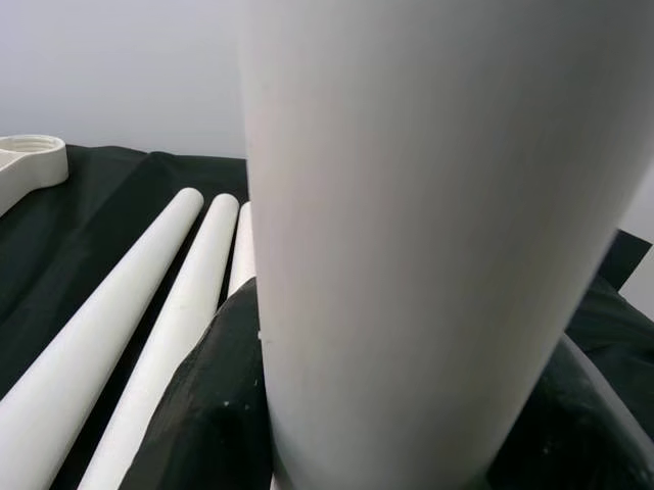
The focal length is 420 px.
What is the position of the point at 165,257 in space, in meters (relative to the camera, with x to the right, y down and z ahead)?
(-0.109, 0.012, 0.279)

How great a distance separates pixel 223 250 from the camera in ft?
0.98

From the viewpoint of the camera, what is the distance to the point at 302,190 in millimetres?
50

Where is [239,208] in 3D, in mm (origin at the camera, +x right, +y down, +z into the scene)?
(-82, -30, 390)

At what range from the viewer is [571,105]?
0.134 feet

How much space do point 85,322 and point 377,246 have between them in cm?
19.3

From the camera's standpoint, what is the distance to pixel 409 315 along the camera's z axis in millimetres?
52

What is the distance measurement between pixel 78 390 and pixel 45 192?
27.7cm

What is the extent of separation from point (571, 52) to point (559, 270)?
0.084 ft

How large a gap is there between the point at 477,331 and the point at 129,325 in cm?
20.6

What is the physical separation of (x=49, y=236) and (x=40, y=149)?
0.17 meters

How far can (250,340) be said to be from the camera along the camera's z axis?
65mm

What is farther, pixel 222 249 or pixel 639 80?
pixel 222 249

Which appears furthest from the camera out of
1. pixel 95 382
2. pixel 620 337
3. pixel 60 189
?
pixel 60 189

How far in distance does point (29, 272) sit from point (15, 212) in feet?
0.38

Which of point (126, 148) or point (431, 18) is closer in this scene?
point (431, 18)

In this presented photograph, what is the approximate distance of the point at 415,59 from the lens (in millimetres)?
40

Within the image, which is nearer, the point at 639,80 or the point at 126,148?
the point at 639,80

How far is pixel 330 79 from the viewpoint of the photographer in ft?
0.14

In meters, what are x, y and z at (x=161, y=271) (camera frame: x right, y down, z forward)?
(-0.107, 0.020, 0.267)

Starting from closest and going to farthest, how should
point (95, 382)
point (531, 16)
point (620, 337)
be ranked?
point (531, 16)
point (95, 382)
point (620, 337)

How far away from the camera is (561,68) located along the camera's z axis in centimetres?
3.9

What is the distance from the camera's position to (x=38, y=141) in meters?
0.41
